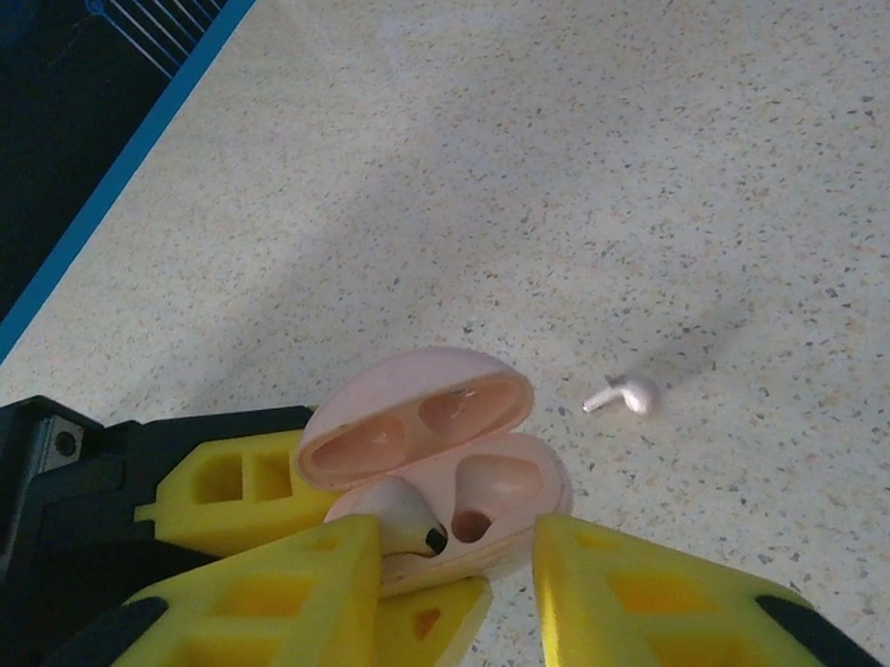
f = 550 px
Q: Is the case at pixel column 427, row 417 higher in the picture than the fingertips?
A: Yes
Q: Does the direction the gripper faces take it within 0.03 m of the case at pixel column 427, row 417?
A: Yes
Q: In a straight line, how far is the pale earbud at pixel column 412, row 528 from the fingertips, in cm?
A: 0.8
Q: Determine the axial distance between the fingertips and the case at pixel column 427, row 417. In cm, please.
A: 1.7
